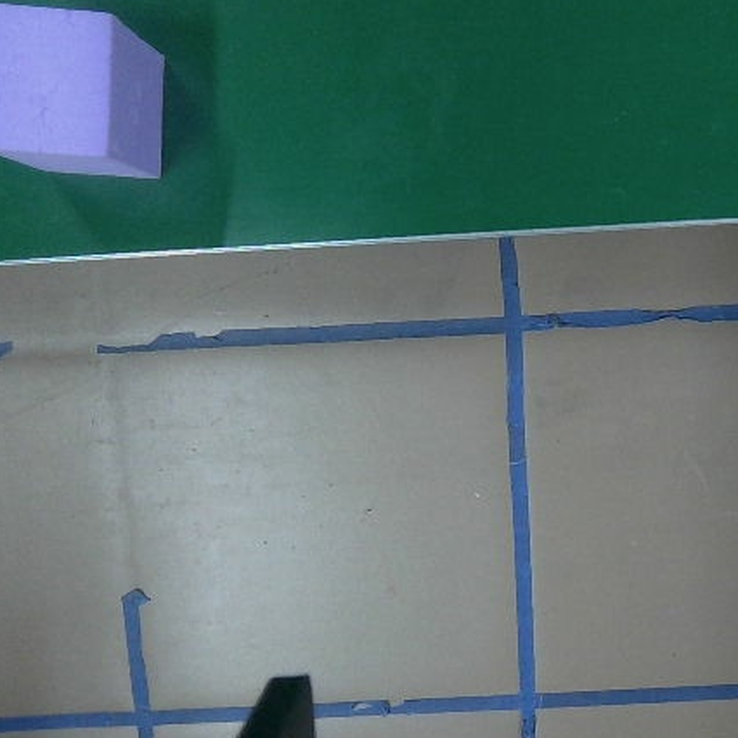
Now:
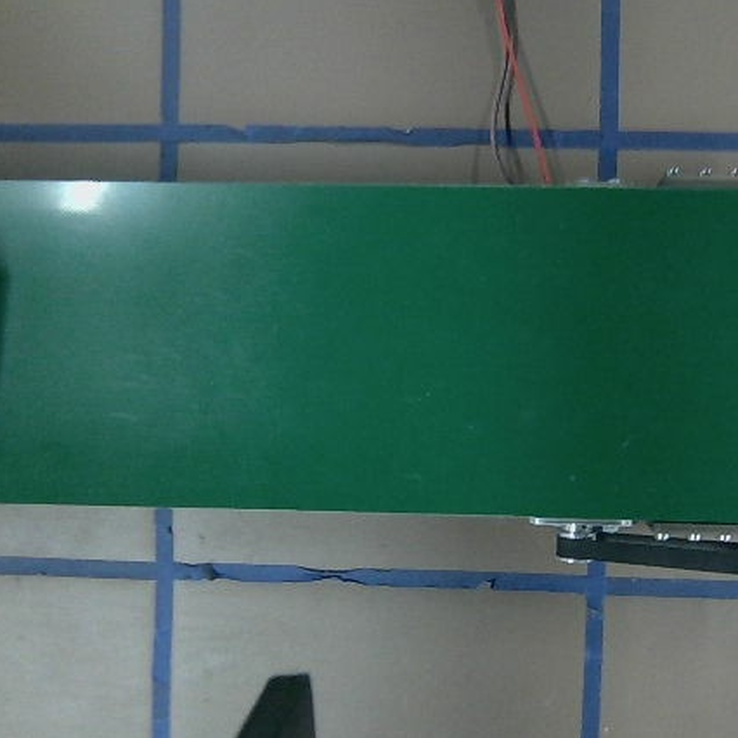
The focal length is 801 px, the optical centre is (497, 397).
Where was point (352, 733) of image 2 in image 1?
[694, 458]
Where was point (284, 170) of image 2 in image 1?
out of view
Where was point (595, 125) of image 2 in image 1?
out of view
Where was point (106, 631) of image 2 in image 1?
[462, 384]
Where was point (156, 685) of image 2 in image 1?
[512, 429]
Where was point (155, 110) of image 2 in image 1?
out of view
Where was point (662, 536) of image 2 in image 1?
out of view
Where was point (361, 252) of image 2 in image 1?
out of view
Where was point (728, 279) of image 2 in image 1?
out of view
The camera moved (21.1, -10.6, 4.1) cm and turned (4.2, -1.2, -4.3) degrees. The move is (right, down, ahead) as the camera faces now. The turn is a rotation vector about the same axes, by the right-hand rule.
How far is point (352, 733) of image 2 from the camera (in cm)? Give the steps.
Same point in image 1: (694, 458)
Lens distortion: small
With the camera's turn undone = (694, 458) rotated by (-4.2, 1.2, 4.3) degrees = (706, 533)
Disparity in x = 706 - 352 = 354 px
Pixels from centre = 706 - 497 = 209 px
Depth = (focal length * move right - pixels from centre * move ahead) / disparity = (801 * 21.1 - 209 * 4.1) / 354 = (16901.1 - 856.9) / 354 = 16044.2 / 354 = 45.3 cm
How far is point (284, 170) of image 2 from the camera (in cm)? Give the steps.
Same point in image 1: out of view, so can't triangulate
Depth: about 43.5 cm
